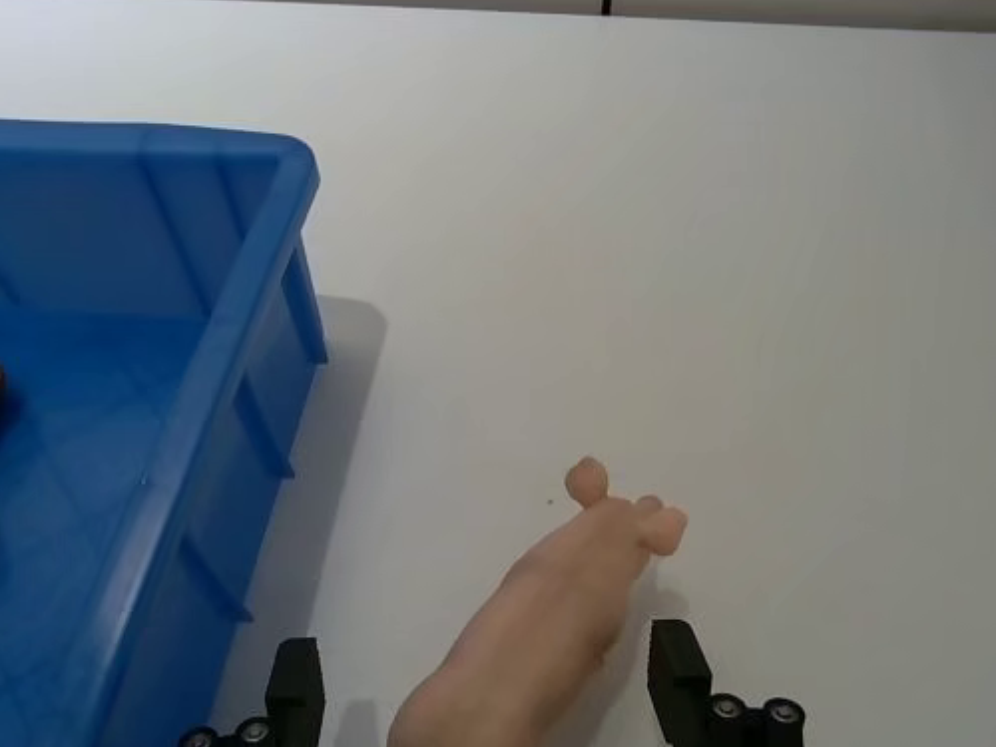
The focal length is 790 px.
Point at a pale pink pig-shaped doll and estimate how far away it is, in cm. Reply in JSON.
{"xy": [463, 746], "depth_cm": 15.1}
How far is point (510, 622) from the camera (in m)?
0.165
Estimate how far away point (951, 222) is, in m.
0.308
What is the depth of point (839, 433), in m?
0.252
